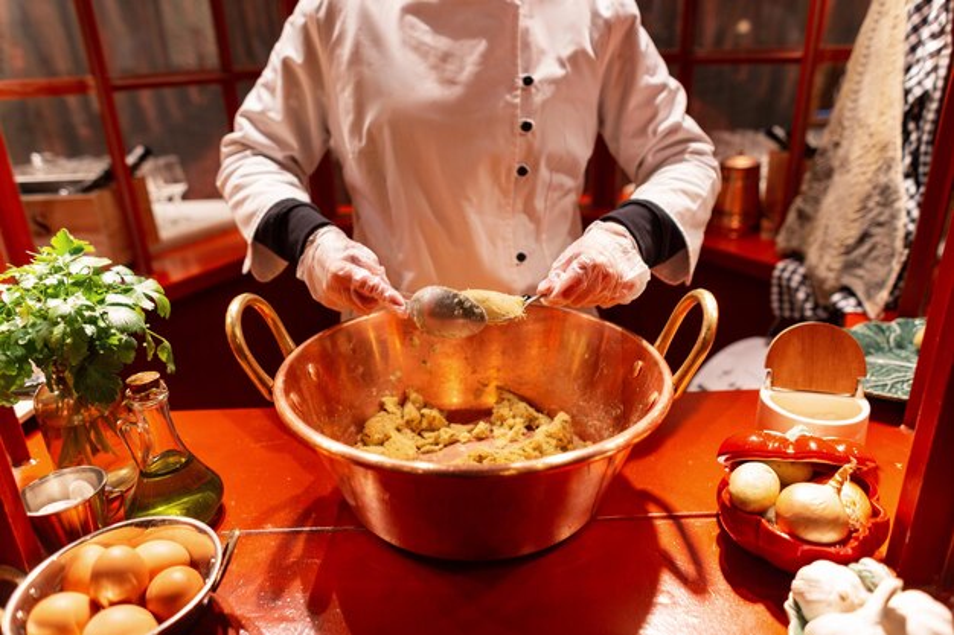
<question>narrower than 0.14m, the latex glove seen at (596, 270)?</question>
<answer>yes</answer>
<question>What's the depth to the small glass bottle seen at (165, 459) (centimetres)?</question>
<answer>The small glass bottle seen at (165, 459) appears at a camera distance of 87cm.</answer>
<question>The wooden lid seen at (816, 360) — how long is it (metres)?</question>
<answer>Lengthwise, the wooden lid seen at (816, 360) comes in at around 0.11m.</answer>
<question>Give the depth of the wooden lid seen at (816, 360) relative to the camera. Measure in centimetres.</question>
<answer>The wooden lid seen at (816, 360) sits 98cm from the camera.</answer>
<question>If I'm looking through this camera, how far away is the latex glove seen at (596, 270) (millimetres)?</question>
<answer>The distance from the camera to the latex glove seen at (596, 270) is 974mm.</answer>
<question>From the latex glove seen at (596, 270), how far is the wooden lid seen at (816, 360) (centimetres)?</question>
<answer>The vector from the latex glove seen at (596, 270) to the wooden lid seen at (816, 360) has a length of 26cm.</answer>
